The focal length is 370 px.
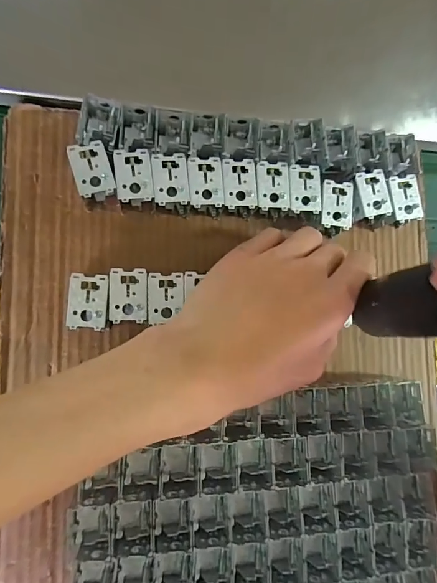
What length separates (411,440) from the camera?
0.860 ft

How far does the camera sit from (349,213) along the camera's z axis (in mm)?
254

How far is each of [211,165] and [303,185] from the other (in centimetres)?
6.4

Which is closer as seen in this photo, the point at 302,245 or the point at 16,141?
the point at 302,245

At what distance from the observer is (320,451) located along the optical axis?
0.252m

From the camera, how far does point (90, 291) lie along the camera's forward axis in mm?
221

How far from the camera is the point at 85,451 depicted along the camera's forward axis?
16.5cm

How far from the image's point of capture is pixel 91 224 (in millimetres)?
252

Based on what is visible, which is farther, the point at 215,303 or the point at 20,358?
the point at 20,358

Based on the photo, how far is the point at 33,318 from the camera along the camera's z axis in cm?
24.0

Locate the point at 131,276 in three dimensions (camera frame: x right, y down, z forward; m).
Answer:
(-0.054, -0.009, 0.226)

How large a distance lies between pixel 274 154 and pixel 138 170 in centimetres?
9.1

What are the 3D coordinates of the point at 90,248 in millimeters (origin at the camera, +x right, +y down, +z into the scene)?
(-87, -29, 251)

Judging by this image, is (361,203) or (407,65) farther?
(407,65)

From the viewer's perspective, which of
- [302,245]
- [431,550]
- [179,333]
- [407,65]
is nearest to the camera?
[179,333]

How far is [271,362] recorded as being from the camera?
196 millimetres

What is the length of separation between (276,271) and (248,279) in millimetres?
16

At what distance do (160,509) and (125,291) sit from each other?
13.8 centimetres

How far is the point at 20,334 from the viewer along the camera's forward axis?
23.7 centimetres

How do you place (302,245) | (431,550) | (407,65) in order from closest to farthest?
1. (302,245)
2. (431,550)
3. (407,65)

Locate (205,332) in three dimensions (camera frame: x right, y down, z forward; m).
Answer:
(-0.007, 0.021, 0.193)

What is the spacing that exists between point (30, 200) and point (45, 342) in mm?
94

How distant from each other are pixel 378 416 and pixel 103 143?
25.7cm
